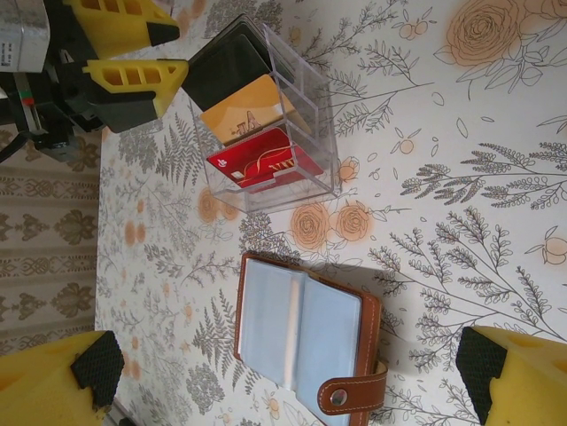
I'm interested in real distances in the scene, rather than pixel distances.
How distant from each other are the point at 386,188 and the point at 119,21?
19.9cm

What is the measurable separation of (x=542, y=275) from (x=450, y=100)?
0.110 metres

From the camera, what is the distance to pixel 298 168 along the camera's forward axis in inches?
9.45

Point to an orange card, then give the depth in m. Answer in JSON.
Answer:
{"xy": [244, 110], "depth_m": 0.263}

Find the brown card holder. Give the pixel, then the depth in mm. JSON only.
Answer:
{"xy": [301, 333], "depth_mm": 264}

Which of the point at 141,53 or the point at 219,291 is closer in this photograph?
the point at 219,291

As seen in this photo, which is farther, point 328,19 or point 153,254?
point 153,254

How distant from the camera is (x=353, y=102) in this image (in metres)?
0.256

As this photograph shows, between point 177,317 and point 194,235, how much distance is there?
10.9 cm

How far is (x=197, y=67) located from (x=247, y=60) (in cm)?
4.7

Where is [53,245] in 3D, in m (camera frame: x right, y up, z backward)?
(-0.435, -0.061, -0.640)

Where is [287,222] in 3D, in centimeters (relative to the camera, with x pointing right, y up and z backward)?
(0.1, -0.8, -30.0)

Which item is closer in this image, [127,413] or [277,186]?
[277,186]

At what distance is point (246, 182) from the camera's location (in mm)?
302

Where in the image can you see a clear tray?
(310,93)

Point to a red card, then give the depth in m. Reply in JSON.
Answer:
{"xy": [261, 160], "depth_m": 0.269}

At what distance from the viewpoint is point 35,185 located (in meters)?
0.617

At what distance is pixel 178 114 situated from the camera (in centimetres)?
43.5

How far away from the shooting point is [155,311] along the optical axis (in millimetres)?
468

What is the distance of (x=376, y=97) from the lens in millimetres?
242

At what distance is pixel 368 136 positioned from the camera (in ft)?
0.810
